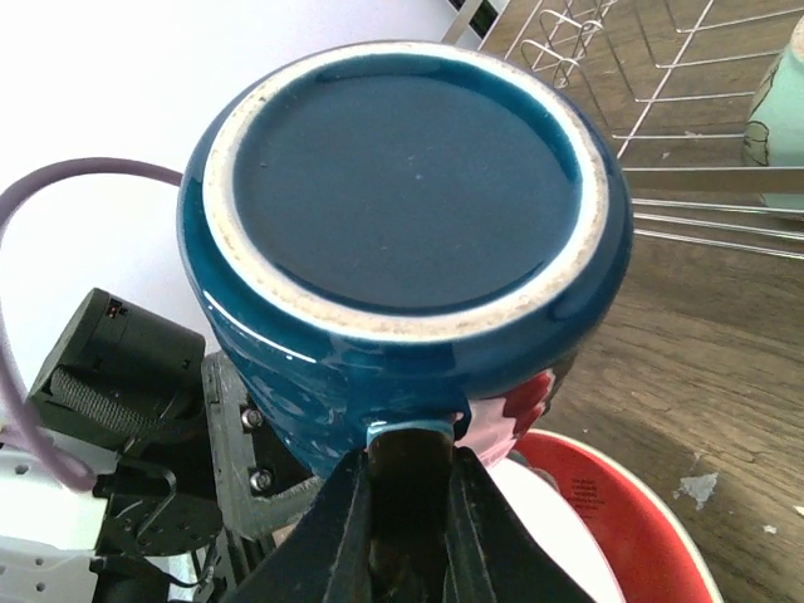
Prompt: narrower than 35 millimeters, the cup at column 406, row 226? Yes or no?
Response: No

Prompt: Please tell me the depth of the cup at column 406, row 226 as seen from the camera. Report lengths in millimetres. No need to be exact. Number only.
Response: 82

